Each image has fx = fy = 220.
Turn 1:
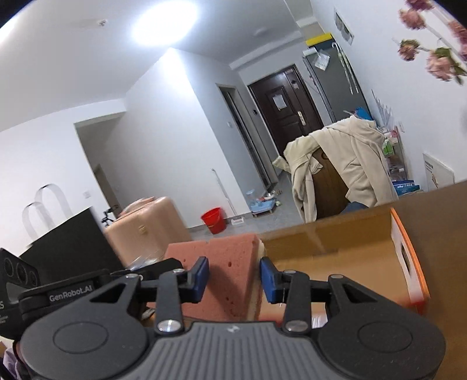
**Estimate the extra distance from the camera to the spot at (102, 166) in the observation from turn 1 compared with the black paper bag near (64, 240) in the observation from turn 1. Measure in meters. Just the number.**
3.48

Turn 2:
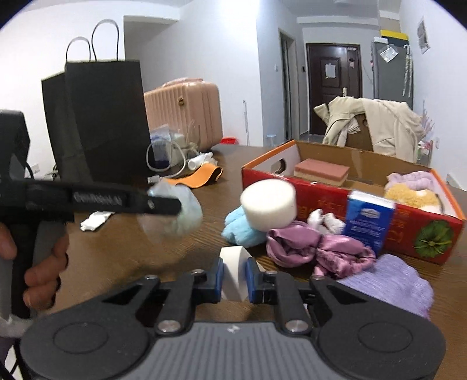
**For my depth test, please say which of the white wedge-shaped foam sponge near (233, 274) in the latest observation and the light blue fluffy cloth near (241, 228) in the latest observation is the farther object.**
light blue fluffy cloth

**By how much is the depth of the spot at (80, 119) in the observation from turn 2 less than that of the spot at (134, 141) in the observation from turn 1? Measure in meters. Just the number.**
2.97

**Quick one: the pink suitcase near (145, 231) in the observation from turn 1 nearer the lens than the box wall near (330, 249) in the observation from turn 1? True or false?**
False

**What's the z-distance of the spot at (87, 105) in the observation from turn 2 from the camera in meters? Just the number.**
0.32

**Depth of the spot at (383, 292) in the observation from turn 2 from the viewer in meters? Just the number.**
0.14

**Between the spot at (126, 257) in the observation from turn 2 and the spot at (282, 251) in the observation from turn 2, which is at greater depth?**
spot at (126, 257) in the observation from turn 2

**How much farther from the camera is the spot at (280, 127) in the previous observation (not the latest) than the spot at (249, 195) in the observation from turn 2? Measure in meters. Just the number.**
4.21

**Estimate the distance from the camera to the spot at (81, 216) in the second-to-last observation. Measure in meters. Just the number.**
0.49

